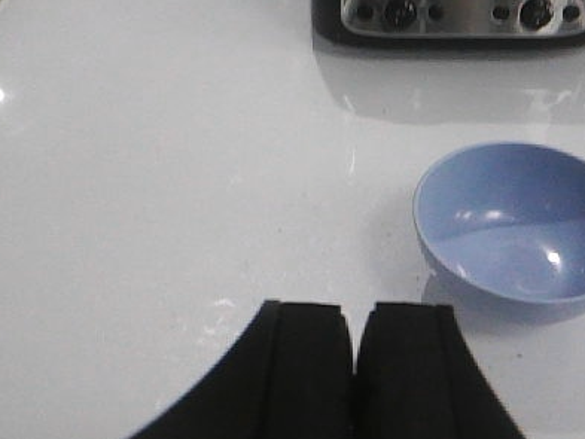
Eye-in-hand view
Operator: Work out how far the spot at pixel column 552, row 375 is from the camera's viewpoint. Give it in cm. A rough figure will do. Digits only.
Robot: 42
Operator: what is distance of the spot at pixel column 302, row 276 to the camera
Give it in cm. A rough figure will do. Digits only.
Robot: 48
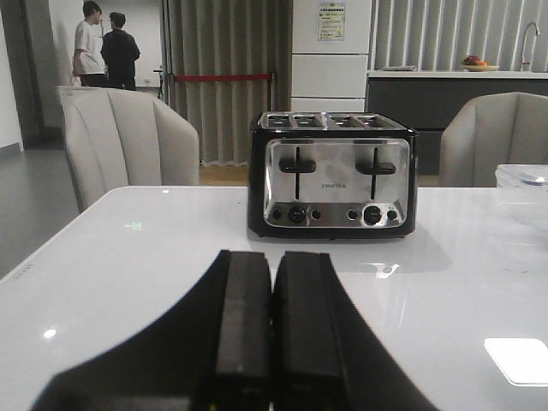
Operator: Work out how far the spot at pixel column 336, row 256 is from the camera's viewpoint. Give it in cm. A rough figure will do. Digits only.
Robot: 61
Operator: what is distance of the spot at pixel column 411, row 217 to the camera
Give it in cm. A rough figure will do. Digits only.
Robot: 65
